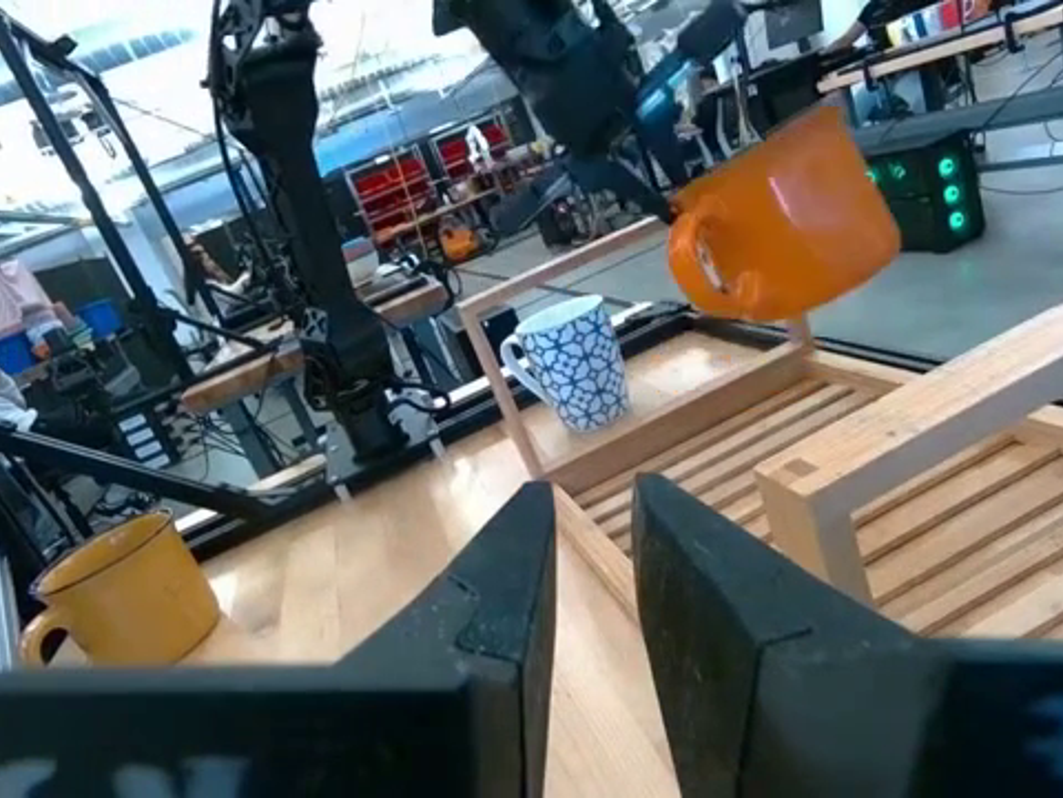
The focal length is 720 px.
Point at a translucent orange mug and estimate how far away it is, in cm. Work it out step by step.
Pixel: (787, 216)
Edge pixels: (680, 290), (870, 176)
Size in pixels = √((870 − 680)² + (290 − 176)²) = 222 px
True size ≈ 12.6 cm
Depth = focal length × true size / size in pixels = 720 × 12.6 / 222 = 40.9 cm
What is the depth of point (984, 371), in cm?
16.0
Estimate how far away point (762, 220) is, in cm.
40.4
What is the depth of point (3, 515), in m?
0.695
